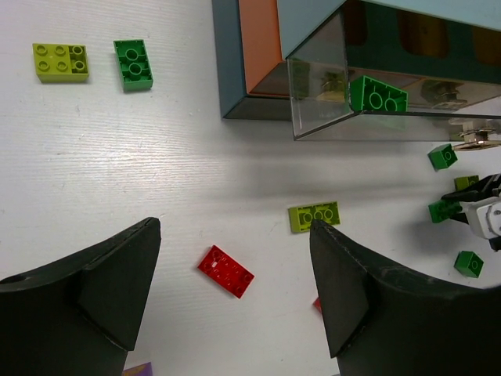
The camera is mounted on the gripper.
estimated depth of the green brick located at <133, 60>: 332 mm
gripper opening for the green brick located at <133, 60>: 32 mm
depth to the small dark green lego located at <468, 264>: 495 mm
